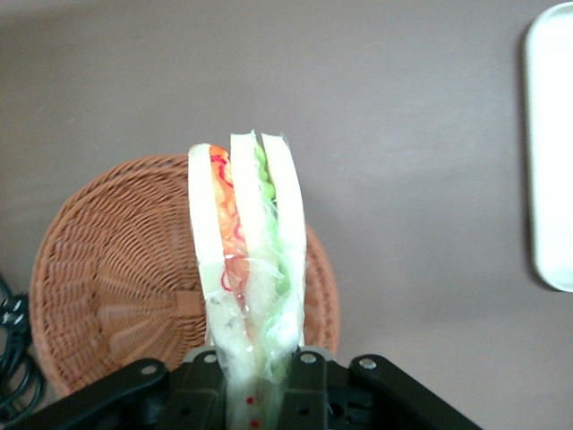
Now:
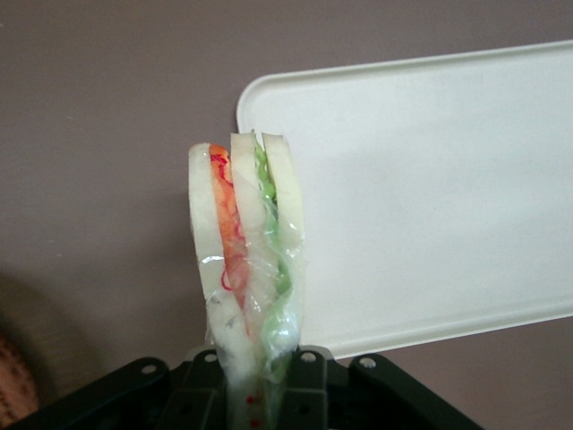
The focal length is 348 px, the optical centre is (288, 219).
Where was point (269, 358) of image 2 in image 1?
moved
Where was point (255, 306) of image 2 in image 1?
moved
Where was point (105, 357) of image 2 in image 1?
[367, 265]
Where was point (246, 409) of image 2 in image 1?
moved
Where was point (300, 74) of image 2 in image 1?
out of view
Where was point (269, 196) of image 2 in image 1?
moved
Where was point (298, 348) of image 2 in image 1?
on the gripper
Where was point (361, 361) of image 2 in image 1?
on the gripper
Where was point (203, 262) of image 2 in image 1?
moved
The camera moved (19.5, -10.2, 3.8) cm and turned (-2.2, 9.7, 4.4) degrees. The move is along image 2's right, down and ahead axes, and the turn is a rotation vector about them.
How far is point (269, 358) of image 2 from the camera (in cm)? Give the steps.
Same point in image 1: it moved, so can't triangulate
Estimated depth ~ 11.8 cm
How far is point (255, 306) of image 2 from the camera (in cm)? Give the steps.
Same point in image 1: it moved, so can't triangulate
Estimated depth ~ 12.7 cm
